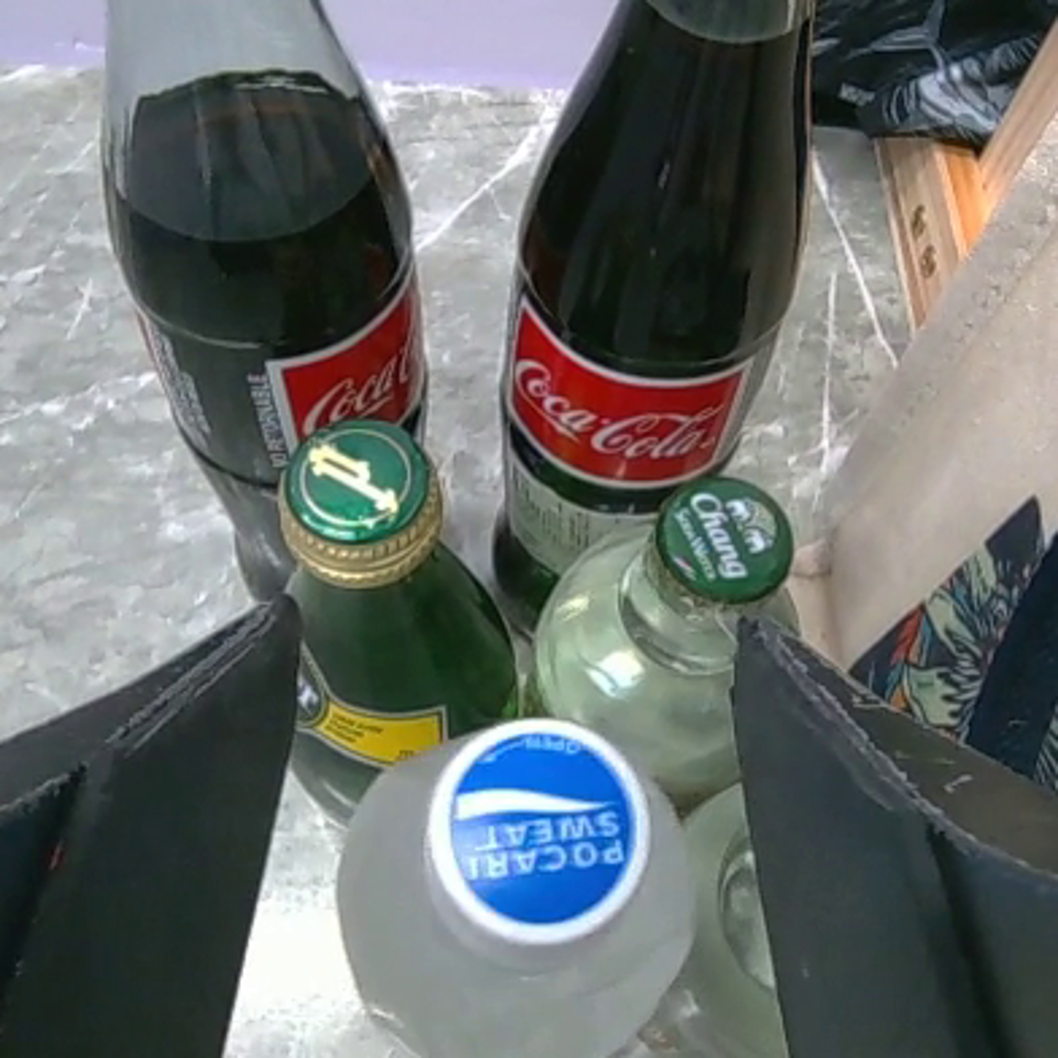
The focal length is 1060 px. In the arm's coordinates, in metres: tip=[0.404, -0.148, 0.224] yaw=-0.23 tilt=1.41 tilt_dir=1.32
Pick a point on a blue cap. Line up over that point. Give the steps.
Blue cap: at (541, 813)
Where the gripper would land: (463, 901)
Offset right in the image ~ 0.005 m
Offset up in the image ~ -0.023 m, after correcting for the viewing angle (in raw pixels, the point is above the landing spot)
Image right, in the arm's axes = (cos(yaw), sin(yaw)) = (cos(-0.23), sin(-0.23)) = (0.974, -0.228)
Image up, in the arm's axes = (-sin(yaw), cos(yaw)) = (0.228, 0.974)
Move = offset right * image right + offset up * image up = 0.005 * (0.974, -0.228) + (-0.023) * (0.228, 0.974) = (0.000, -0.024) m
Goal = tip + move = (0.404, -0.148) + (0.000, -0.024) = (0.404, -0.172) m
Length of the move = sqrt(0.000**2 + (-0.024)**2) = 0.024 m
Lined up to begin with (within 0.02 m)? 0.024 >= 0.02, so no
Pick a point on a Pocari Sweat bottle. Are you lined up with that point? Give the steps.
Pocari Sweat bottle: at (516, 892)
Where the gripper would land: (463, 901)
Offset right in the image ~ 0.003 m
Offset up in the image ~ -0.033 m
Image right, in the arm's axes = (cos(yaw), sin(yaw)) = (cos(-0.23), sin(-0.23)) = (0.974, -0.228)
Image up, in the arm's axes = (-sin(yaw), cos(yaw)) = (0.228, 0.974)
Move = offset right * image right + offset up * image up = 0.003 * (0.974, -0.228) + (-0.033) * (0.228, 0.974) = (-0.005, -0.033) m
Goal = tip + move = (0.404, -0.148) + (-0.005, -0.033) = (0.399, -0.181) m
Length of the move = sqrt((-0.005)**2 + (-0.033)**2) = 0.033 m
Lined up (within 0.02 m)? 0.033 >= 0.02, so no
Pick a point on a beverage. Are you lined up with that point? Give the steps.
Beverage: at (665, 211)
Where the gripper would land: (463, 901)
Offset right in the image ~ 0.025 m
Offset up in the image ~ 0.084 m
Image right, in the arm's axes = (cos(yaw), sin(yaw)) = (cos(-0.23), sin(-0.23)) = (0.974, -0.228)
Image up, in the arm's axes = (-sin(yaw), cos(yaw)) = (0.228, 0.974)
Move = offset right * image right + offset up * image up = 0.025 * (0.974, -0.228) + 0.084 * (0.228, 0.974) = (0.044, 0.076) m
Goal = tip + move = (0.404, -0.148) + (0.044, 0.076) = (0.448, -0.072) m
Length of the move = sqrt(0.044**2 + 0.076**2) = 0.088 m
Lined up (within 0.02 m)? 0.088 >= 0.02, so no
